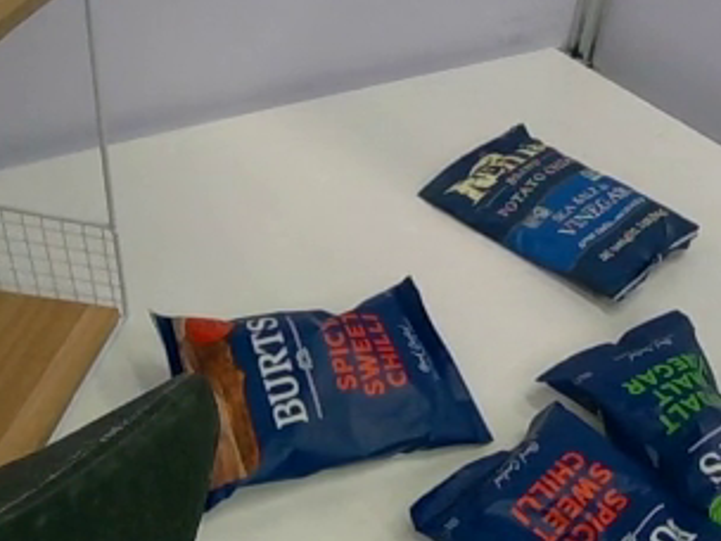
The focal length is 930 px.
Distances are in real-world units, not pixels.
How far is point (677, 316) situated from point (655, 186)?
253 mm

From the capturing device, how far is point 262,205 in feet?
2.60

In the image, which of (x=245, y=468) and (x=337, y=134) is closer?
(x=245, y=468)

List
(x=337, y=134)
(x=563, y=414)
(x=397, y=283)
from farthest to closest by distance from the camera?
1. (x=337, y=134)
2. (x=397, y=283)
3. (x=563, y=414)

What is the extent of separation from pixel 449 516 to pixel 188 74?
20.69 inches

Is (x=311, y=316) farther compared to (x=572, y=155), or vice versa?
(x=572, y=155)

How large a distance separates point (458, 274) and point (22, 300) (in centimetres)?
31.2

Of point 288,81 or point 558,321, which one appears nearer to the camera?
point 558,321

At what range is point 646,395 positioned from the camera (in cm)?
56.7

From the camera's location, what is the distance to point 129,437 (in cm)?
11.9

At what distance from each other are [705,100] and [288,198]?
53.4cm

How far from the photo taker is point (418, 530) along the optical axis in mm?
514

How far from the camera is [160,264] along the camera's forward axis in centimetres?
72.0

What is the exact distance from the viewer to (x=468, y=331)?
679mm

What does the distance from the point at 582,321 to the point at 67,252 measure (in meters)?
0.39

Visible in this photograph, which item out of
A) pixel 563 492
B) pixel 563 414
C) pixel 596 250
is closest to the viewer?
pixel 563 492

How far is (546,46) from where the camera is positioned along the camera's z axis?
1141 mm

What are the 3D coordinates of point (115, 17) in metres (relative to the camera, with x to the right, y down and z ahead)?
(-0.202, -0.211, 0.810)

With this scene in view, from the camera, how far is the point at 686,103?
105.9cm

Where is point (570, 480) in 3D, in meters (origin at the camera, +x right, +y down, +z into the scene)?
(0.119, 0.119, 0.512)

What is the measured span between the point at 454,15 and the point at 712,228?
1.274 feet

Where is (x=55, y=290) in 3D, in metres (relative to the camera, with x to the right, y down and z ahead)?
(-0.211, 0.014, 0.686)

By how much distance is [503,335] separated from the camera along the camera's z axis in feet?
2.22
